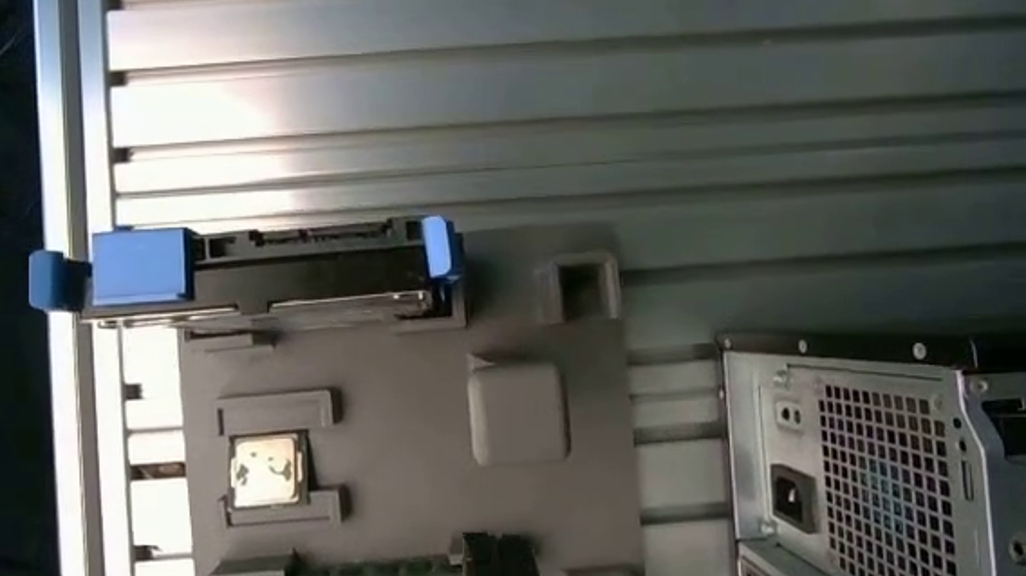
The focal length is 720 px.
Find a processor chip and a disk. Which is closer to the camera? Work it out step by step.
Processor chip: pixel (268, 470), depth ≈ 33.6 cm
Disk: pixel (259, 277), depth ≈ 20.2 cm
Comparison: 20.2 < 33.6
Closer: disk
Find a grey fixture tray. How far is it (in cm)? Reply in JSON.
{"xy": [412, 448], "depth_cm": 34.7}
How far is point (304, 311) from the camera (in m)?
0.226
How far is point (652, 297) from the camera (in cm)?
35.9
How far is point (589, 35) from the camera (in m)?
0.365
